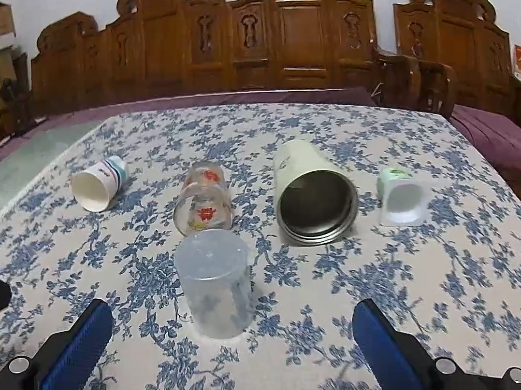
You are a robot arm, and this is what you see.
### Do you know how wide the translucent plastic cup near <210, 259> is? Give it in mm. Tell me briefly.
Probably around 51 mm.

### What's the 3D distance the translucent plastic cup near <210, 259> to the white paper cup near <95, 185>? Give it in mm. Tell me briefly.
283 mm

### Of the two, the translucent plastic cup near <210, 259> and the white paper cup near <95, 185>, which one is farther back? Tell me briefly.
It would be the white paper cup.

